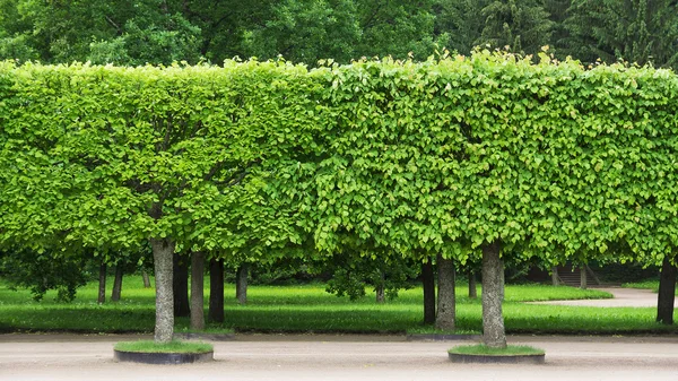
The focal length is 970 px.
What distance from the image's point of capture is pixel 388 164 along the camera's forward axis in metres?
18.4

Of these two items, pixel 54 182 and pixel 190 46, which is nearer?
pixel 54 182

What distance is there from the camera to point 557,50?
59.2 m

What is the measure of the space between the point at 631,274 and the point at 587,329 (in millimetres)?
37904

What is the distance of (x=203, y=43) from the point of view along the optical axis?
32.0 m

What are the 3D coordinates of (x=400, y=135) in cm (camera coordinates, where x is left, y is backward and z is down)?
(-119, -1883, -107)

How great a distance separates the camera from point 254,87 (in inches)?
746

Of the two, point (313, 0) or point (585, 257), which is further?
point (313, 0)

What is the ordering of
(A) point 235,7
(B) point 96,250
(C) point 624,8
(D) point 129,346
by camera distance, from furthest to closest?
(C) point 624,8
(A) point 235,7
(B) point 96,250
(D) point 129,346

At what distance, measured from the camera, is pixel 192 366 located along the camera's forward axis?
17000mm

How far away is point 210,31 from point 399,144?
48.4ft

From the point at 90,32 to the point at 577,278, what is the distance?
4246cm

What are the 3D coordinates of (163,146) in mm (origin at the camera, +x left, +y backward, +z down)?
(3387, -18750, -849)

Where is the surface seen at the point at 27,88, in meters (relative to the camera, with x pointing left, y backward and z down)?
(6.23, -19.47, -2.04)

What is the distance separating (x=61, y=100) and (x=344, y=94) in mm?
5544

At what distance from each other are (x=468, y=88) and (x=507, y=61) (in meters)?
0.96

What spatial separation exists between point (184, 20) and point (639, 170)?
51.1 ft

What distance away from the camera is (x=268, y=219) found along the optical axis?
1867cm

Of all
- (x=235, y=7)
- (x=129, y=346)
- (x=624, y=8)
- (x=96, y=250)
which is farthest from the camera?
(x=624, y=8)

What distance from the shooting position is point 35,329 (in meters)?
26.3

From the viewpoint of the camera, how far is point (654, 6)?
55.0m

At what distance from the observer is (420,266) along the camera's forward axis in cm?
3002

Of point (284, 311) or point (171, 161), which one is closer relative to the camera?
point (171, 161)
